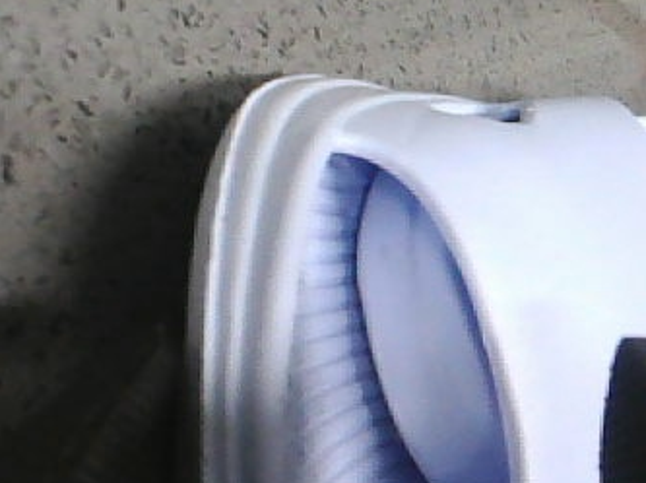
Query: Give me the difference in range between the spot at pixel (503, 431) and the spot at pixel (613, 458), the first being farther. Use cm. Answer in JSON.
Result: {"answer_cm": 4.3}
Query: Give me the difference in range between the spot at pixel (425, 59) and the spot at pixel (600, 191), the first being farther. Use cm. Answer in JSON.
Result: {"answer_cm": 7.2}
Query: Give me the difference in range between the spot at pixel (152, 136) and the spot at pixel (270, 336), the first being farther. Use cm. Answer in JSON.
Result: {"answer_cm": 3.0}
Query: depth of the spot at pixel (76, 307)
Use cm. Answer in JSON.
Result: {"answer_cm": 14.9}
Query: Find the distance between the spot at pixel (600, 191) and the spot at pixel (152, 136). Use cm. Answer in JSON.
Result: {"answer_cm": 8.0}
